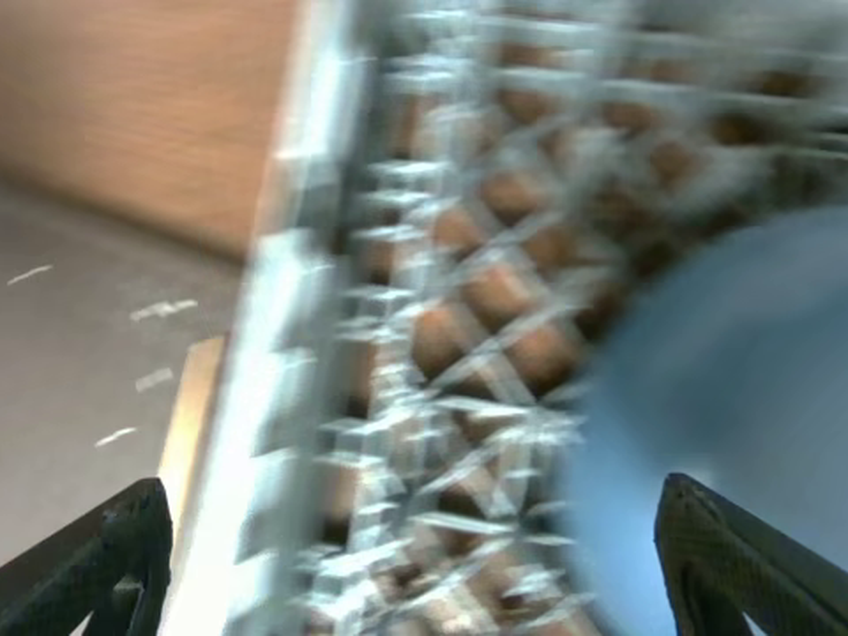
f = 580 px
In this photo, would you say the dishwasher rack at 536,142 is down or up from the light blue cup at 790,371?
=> Up.
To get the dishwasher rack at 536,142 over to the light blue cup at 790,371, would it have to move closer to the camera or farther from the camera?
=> Closer.
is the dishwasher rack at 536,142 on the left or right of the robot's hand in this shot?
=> Right.
